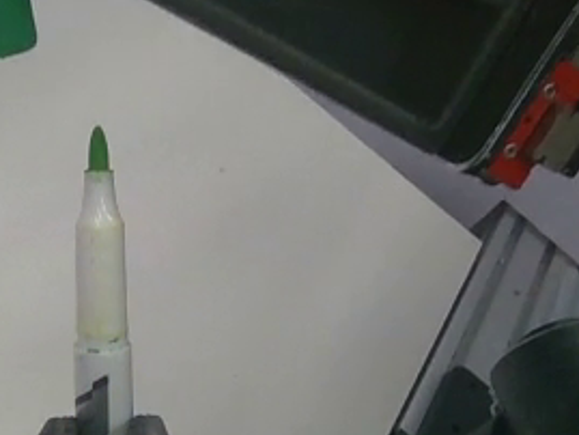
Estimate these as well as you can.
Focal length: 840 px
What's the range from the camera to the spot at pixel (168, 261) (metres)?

0.453 metres.

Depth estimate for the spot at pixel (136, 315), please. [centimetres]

41.6 centimetres.

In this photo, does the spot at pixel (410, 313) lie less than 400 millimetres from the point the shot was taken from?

No.

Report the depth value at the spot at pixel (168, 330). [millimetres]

422 millimetres.

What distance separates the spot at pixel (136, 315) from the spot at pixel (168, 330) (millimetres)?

19 millimetres.

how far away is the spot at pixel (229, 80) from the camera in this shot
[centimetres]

59.7 centimetres.

